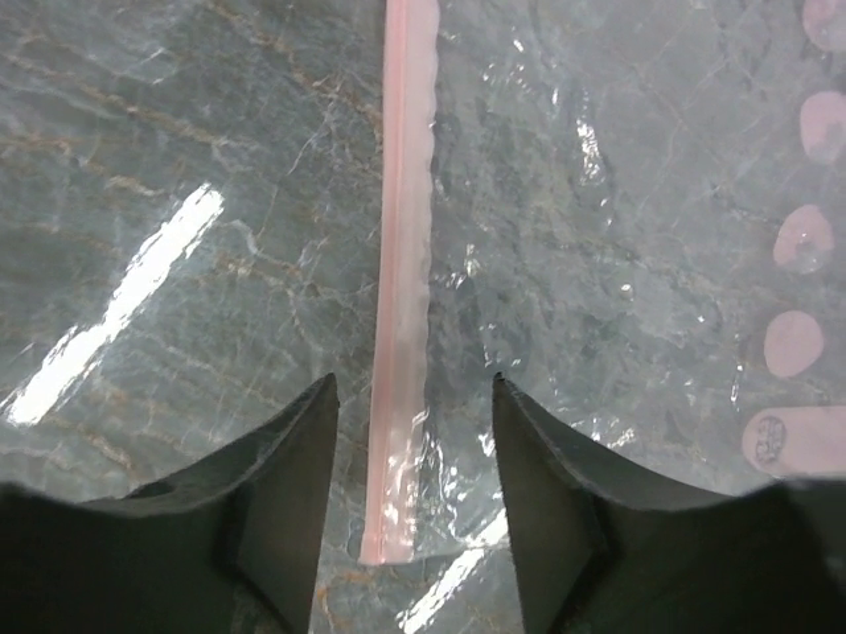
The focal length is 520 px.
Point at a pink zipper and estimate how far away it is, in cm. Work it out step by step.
Location: (398, 403)
Edge pixels: (379, 281), (427, 283)
Span in pixels = sqrt((427 - 379)**2 + (283 - 281)**2) = 48 px
True span ~ 1.6 cm
Distance from the camera = focal length * true span / span in pixels = 520 * 1.6 / 48 = 17.3 cm
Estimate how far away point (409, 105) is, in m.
0.165
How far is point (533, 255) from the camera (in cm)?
18.0
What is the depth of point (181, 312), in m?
0.163
